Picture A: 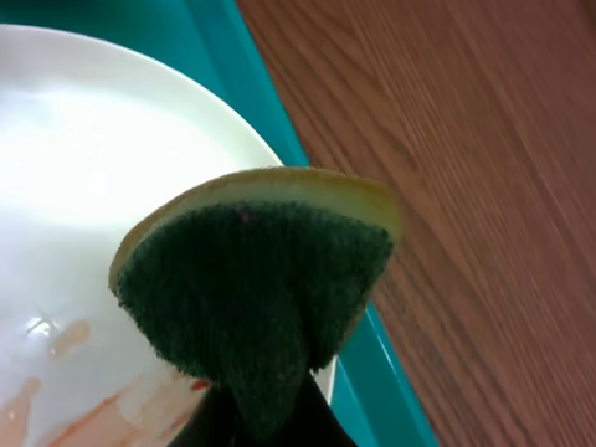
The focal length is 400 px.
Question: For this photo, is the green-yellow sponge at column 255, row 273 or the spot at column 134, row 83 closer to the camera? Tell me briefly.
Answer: Should be the green-yellow sponge at column 255, row 273.

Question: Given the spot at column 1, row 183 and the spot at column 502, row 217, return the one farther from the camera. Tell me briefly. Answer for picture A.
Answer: That would be the spot at column 502, row 217.

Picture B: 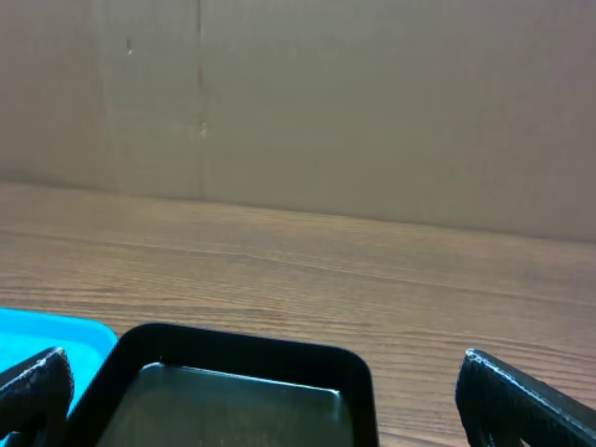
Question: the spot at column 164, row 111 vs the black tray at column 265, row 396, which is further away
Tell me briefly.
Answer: The spot at column 164, row 111, by depth.

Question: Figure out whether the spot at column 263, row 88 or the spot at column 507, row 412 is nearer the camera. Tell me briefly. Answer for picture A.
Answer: The spot at column 263, row 88 is nearer.

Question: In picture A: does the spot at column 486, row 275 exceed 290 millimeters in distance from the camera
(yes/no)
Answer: No

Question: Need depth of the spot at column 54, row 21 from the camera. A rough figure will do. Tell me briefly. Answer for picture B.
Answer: It's about 518 millimeters away.

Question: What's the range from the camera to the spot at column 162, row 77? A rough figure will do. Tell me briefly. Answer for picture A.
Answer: The spot at column 162, row 77 sits about 143 millimeters away.

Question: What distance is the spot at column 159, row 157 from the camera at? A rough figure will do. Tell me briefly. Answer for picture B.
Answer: 604 millimeters, roughly.

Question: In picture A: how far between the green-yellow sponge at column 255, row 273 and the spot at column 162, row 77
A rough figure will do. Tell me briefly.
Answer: They're about 103 millimeters apart.

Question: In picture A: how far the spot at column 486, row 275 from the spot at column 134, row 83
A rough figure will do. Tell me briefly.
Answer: It's about 193 millimeters.

